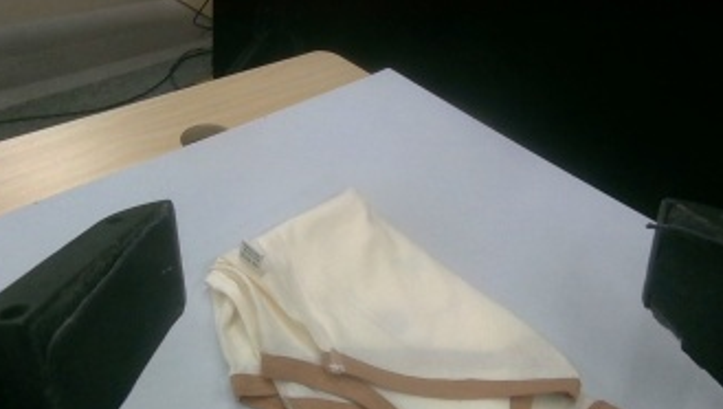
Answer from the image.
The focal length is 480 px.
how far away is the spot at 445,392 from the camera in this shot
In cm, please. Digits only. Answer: 27.6
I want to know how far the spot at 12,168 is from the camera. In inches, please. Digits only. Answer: 14.3
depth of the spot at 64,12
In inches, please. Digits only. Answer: 51.4
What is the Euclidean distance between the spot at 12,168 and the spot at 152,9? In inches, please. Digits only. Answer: 72.4
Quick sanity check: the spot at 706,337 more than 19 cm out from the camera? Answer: No.
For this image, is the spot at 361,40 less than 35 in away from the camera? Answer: No.
